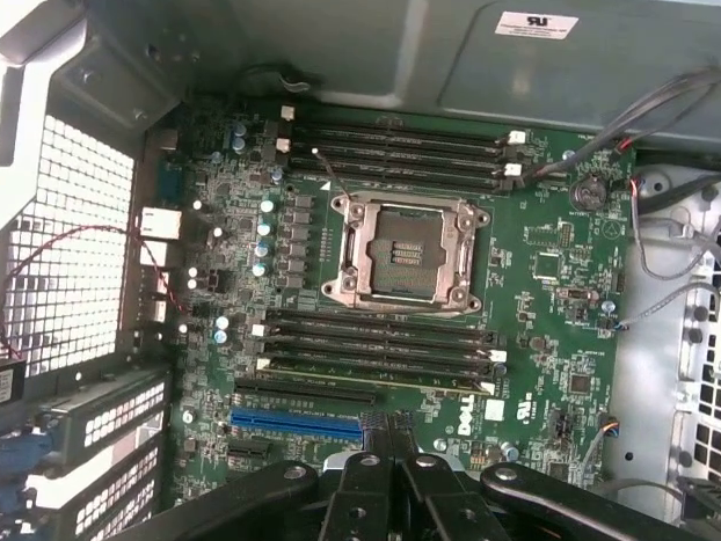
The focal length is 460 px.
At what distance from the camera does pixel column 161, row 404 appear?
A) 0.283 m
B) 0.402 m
A)
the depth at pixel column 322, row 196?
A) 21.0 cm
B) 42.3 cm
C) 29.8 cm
C)
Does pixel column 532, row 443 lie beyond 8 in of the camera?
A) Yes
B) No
A)
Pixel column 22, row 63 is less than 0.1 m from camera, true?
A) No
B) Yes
A)
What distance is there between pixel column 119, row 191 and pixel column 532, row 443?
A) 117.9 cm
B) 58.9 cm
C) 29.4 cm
C)
